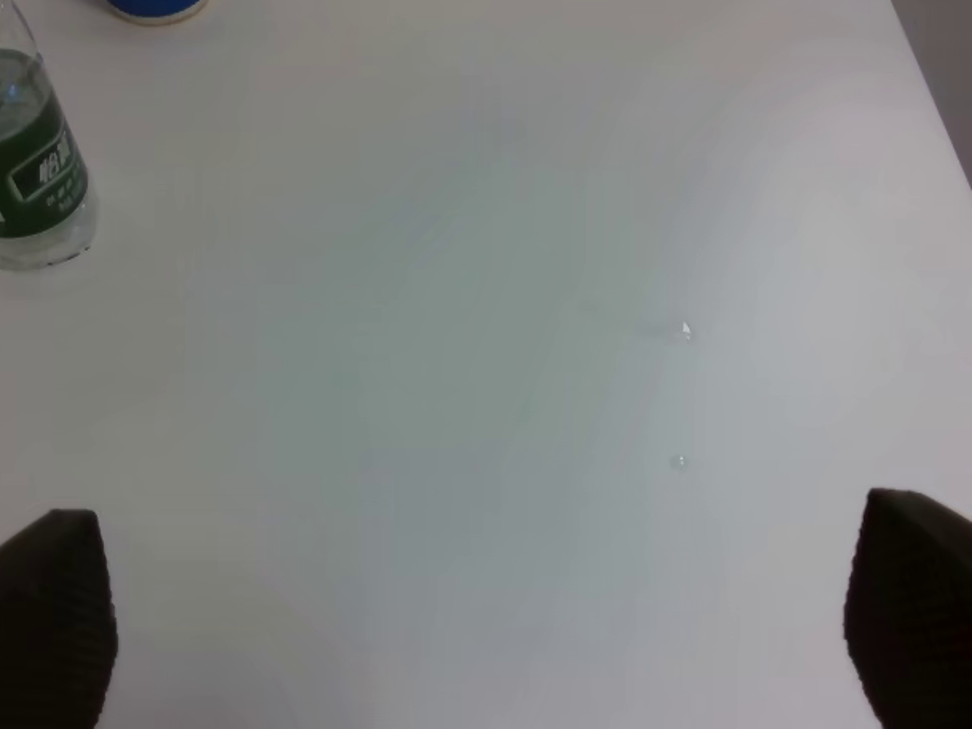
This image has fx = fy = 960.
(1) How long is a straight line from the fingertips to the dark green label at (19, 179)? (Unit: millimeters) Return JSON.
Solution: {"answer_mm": 344}
